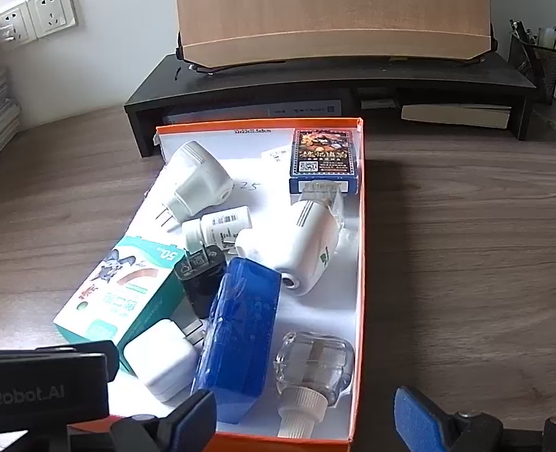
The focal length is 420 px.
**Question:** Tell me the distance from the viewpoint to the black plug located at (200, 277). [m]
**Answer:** 0.284 metres

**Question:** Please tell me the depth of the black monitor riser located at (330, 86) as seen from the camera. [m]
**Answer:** 0.454 metres

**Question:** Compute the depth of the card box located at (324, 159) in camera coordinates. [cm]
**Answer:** 37.0 centimetres

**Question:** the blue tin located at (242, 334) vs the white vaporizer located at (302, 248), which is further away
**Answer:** the white vaporizer

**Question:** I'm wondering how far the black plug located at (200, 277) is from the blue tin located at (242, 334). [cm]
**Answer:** 7.6 centimetres

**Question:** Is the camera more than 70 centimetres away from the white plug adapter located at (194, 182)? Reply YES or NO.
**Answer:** NO

